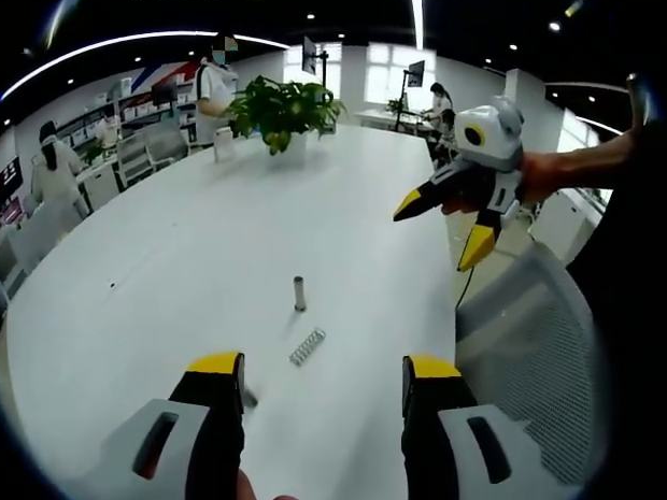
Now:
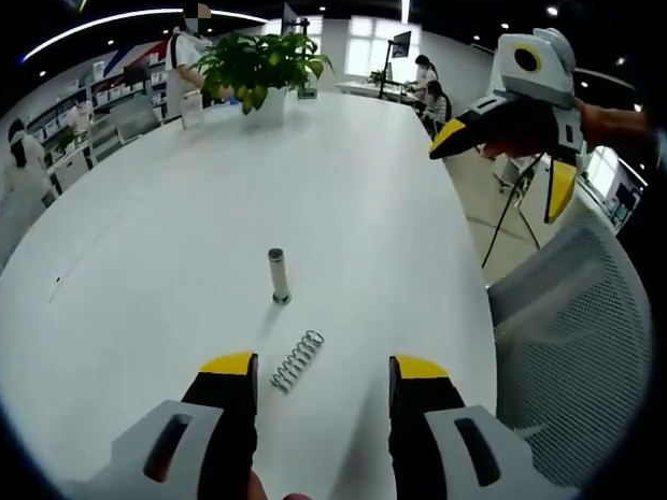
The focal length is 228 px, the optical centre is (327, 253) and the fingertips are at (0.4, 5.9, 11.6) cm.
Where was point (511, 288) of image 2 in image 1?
[473, 310]
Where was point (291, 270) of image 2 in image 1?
[308, 291]
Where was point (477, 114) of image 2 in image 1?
[432, 184]
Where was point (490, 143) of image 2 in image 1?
[445, 204]
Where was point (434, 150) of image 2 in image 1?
[397, 214]
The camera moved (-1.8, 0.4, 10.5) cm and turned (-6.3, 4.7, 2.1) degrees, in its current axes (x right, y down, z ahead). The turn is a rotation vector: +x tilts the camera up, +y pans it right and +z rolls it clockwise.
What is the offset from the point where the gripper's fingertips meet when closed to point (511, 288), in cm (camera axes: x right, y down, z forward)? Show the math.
In image 1: (473, 310)
Lens distortion: too large to triangulate
Estimated depth ≈ 19.7 cm
Right of the camera ≈ 21.1 cm
Down from the camera ≈ 4.1 cm
Offset = (right, down, depth) − fingertips = (21.1, 4.1, 19.7) − (0.4, 5.9, 11.6) = (20.7, -1.8, 8.1) cm
Would the fingertips close on that exact spot? no
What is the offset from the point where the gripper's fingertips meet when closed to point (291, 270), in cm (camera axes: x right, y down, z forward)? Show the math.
In image 1: (308, 291)
Lens distortion: small
Without the rotation = (308, 291) rotated by (6.3, -4.7, -2.1) degrees = (290, 267)
Parallax in y = 267 − 270 = -3 px, too small to triangulate
Estimated depth ≈ 22.5 cm
Right of the camera = (x − centre x) × depth / focal length = (291 − 327) × 22.5 / 228 = -3.6 cm
Down from the camera = (y − centre y) × depth / focal length = (270 − 253) × 22.5 / 228 = 1.7 cm
Offset = (right, down, depth) − fingertips = (-3.6, 1.7, 22.5) − (0.4, 5.9, 11.6) = (-4.0, -4.2, 10.9) cm
Would the fingertips close on that exact spot? no
